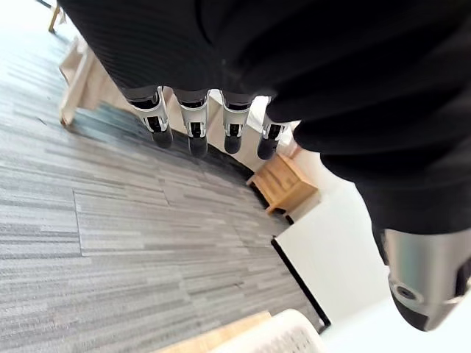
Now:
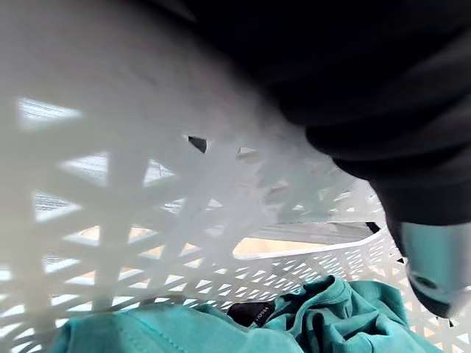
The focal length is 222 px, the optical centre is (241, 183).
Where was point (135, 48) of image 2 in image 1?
out of view
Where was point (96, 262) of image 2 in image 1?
out of view
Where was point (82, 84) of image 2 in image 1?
out of view
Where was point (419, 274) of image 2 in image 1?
on the gripper
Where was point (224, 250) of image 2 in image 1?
out of view
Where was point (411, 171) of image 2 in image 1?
on the gripper
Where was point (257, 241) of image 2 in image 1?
out of view
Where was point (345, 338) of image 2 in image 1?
out of view
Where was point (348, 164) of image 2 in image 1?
on the gripper
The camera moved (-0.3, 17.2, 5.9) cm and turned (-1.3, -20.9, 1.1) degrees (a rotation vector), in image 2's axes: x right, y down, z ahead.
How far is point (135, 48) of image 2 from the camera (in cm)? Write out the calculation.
Same point in image 1: out of view, so can't triangulate
Depth by eye ~ 3.9 cm
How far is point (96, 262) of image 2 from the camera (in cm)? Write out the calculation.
Same point in image 1: out of view, so can't triangulate
Depth by eye ~ 6.6 cm
